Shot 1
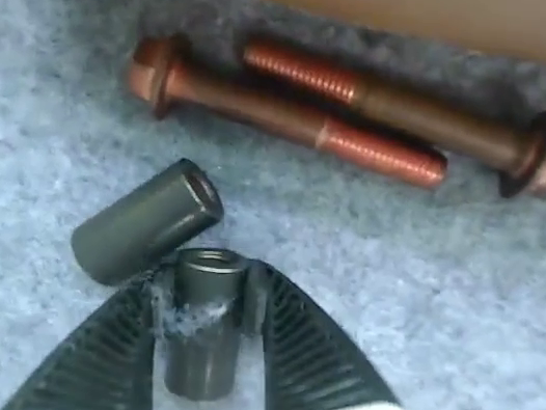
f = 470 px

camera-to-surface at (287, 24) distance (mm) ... 106
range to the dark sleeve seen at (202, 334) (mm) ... 108
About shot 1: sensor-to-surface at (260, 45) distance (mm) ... 103
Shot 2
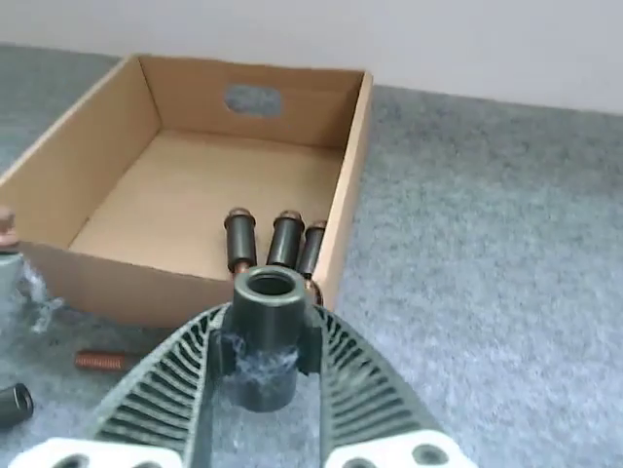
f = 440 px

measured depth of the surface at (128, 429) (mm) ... 81
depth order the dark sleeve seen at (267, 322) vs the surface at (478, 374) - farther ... surface at (478, 374)
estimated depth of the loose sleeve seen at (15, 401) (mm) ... 213
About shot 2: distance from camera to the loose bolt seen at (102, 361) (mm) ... 239
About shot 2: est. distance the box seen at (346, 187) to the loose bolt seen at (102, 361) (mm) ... 162
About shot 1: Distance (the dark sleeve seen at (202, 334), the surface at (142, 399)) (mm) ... 22
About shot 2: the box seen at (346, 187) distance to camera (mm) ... 231
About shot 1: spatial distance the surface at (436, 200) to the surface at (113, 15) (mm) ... 88
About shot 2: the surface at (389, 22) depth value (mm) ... 378
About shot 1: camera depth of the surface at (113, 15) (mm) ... 111
